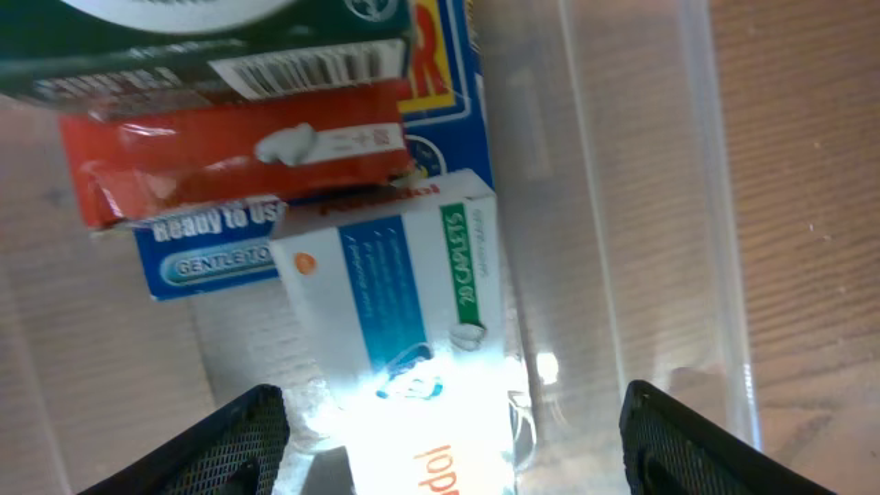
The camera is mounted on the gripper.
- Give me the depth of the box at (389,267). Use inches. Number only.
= 3.9
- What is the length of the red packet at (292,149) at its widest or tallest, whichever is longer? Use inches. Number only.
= 2.6
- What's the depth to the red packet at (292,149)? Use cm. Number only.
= 9.3
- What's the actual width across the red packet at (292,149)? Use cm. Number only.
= 1.9
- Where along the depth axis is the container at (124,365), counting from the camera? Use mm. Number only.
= 151
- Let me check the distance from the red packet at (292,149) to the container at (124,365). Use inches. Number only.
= 4.5
